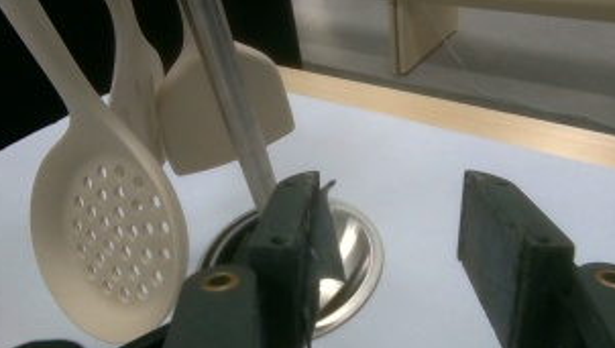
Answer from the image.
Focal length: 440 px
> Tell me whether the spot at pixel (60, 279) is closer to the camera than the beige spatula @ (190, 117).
yes
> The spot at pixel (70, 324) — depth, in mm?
347
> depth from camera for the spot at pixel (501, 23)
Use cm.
211.1
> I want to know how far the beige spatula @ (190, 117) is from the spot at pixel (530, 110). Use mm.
1498
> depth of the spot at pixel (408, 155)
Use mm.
433
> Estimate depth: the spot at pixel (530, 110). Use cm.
150.8
